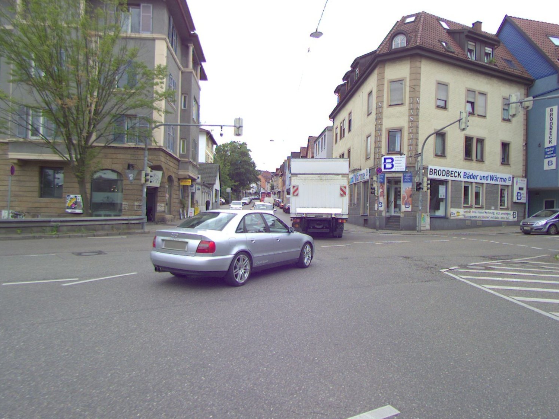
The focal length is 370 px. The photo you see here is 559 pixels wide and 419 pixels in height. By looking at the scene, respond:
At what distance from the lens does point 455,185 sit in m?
26.0

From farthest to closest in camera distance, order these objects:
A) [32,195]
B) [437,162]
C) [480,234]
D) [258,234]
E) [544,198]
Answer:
[544,198]
[437,162]
[32,195]
[480,234]
[258,234]

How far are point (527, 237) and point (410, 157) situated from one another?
896cm

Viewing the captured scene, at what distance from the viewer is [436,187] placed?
2744 cm

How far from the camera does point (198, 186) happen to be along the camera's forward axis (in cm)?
3896

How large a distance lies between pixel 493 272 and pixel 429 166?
57.7ft

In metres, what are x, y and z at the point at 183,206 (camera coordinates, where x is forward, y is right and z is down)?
(30.18, -7.98, -0.23)

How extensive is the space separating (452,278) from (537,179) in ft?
85.5

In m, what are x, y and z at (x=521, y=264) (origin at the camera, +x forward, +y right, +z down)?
(9.92, 6.53, 1.42)

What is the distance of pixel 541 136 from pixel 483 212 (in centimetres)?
703

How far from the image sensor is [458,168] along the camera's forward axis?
25.9m

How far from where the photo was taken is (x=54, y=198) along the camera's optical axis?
22.1m

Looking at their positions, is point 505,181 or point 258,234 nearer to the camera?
point 258,234

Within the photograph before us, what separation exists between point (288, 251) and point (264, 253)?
0.97 m

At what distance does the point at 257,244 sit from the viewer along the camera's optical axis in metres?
7.22

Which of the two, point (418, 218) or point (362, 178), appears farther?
point (362, 178)

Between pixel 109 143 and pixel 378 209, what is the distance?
58.8ft

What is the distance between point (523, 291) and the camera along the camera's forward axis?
671 cm

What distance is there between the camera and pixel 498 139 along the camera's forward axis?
27.8 metres

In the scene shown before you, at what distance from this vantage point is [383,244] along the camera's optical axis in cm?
1376

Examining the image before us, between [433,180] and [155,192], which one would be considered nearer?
[155,192]

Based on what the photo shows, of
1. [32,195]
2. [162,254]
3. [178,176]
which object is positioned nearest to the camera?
[162,254]

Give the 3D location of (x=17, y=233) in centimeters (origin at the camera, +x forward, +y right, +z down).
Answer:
(1344, -963, 86)
